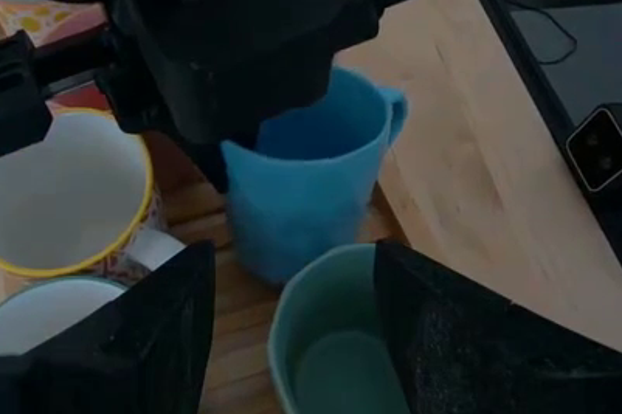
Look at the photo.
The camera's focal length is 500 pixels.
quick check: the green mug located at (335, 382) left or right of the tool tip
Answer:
Right.
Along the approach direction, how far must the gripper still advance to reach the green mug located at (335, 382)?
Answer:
~0.121 m.
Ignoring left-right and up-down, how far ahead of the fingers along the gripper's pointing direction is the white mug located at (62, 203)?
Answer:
~0.138 m.
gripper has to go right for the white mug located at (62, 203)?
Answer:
No.
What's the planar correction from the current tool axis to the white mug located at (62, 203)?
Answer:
Left 0.110 m, then down 0.043 m.
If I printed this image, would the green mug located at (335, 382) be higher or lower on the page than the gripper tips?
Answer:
Lower.
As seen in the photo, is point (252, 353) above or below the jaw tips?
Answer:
Below.
